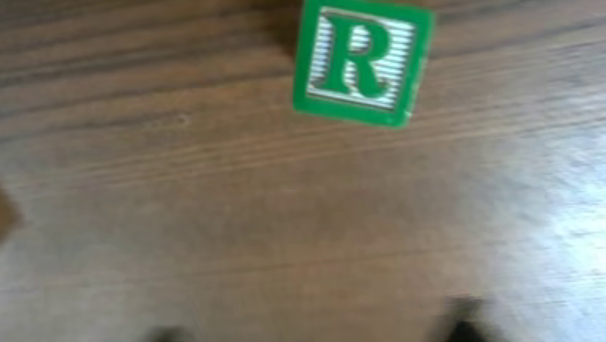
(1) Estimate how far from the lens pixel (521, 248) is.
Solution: Looks like 18.5 cm.
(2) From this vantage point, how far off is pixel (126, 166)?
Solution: Pixel (126, 166) sits about 18.0 cm away.
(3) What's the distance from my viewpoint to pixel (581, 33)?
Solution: Maybe 14.6 cm.
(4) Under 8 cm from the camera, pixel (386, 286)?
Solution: No
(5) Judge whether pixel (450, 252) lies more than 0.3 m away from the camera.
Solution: No
